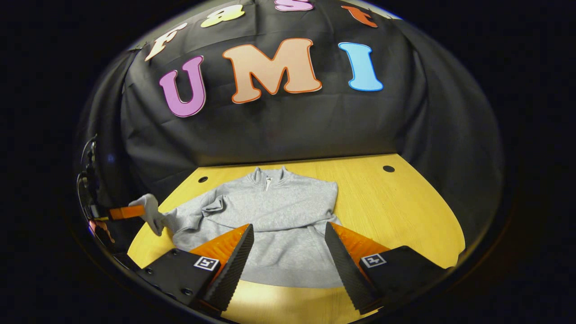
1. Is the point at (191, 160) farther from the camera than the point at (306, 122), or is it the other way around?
point at (191, 160)
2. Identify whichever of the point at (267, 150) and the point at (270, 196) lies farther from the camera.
point at (267, 150)
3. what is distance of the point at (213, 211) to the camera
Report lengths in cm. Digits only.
39.4
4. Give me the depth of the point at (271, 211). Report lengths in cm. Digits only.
36.6
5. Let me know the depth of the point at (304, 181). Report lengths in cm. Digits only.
47.3
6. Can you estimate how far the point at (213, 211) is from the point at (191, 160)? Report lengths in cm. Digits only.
43.6
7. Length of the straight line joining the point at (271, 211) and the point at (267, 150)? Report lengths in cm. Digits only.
33.9
